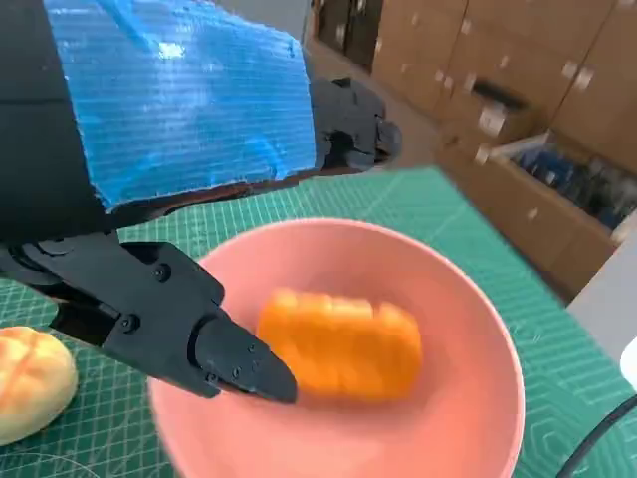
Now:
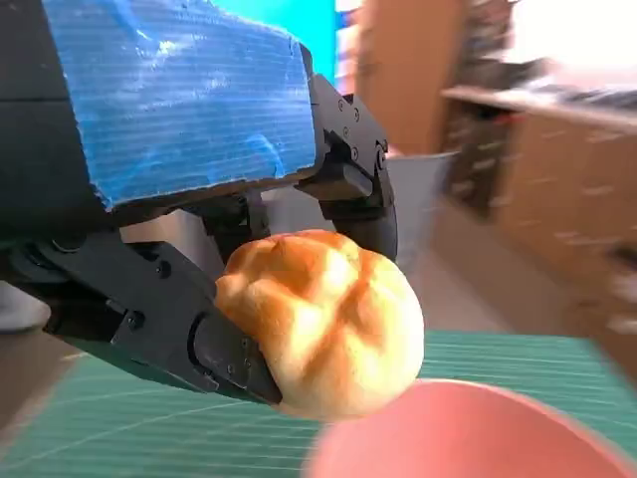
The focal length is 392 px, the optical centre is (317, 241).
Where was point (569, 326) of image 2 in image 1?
[441, 162]
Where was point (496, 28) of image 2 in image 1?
out of view
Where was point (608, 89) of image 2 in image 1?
out of view
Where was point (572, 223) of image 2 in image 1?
[443, 63]
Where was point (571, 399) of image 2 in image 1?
[432, 219]
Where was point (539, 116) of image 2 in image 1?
out of view
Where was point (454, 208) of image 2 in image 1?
[334, 58]
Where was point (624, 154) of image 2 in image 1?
out of view
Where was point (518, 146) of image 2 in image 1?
out of view
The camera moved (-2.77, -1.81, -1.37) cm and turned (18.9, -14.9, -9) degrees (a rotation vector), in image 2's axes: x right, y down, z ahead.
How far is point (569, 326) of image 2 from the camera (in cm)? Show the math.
Match in image 1: (441, 162)
Lens distortion: small
With the camera's turn undone = (441, 162) rotated by (-18.9, 14.9, 9) degrees = (568, 323)
Parallax in y = 323 - 326 = -3 px, too small to triangulate
Depth ≈ 159.9 cm
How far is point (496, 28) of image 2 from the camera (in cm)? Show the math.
Match in image 1: out of view, so can't triangulate
Depth ≈ 268.8 cm
